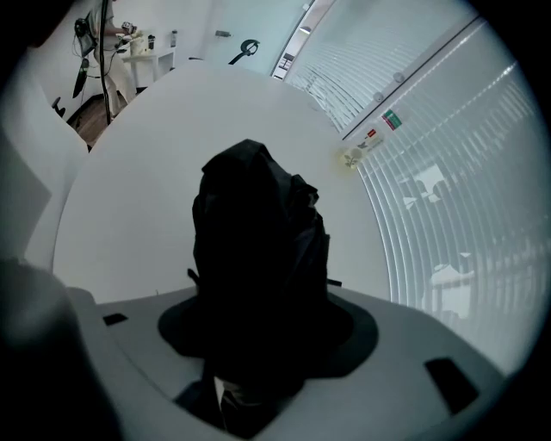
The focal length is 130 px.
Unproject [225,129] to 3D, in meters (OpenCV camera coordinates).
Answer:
(-0.093, -0.169, 0.208)

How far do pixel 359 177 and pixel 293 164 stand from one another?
0.821ft

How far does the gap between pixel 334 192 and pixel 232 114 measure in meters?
0.280

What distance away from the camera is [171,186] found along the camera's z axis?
140 mm

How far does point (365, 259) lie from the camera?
236 mm

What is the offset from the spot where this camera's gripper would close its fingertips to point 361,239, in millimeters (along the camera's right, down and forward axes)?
(192, -11, 144)

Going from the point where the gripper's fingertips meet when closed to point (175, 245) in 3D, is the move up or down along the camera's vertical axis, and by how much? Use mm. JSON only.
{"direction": "up", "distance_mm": 25}

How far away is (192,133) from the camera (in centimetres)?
17.8

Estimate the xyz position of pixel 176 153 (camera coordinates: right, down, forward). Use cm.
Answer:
(-14.8, -9.9, 15.6)

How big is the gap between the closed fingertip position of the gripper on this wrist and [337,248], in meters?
0.154

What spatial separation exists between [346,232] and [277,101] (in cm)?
44.5

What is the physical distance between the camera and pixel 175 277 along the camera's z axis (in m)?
0.111

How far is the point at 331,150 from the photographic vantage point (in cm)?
33.3

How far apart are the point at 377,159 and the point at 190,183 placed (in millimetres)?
482

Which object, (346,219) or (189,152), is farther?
(346,219)

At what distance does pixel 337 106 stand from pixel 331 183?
46.2cm

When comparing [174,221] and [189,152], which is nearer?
[174,221]

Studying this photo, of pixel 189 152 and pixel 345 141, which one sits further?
pixel 345 141

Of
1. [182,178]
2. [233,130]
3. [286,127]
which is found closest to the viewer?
[182,178]

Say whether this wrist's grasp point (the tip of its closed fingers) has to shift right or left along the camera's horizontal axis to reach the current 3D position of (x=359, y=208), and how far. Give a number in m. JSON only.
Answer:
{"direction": "right", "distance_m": 0.212}

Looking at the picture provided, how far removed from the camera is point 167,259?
0.113 m

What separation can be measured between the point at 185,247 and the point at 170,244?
18 mm

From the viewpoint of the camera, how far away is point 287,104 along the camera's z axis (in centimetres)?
35.3

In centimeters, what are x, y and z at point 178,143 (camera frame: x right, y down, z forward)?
(-15.5, -12.2, 16.2)

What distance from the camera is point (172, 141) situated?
0.521ft

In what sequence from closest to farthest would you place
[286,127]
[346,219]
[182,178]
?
[182,178] → [346,219] → [286,127]

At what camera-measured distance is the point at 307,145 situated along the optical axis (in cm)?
29.1
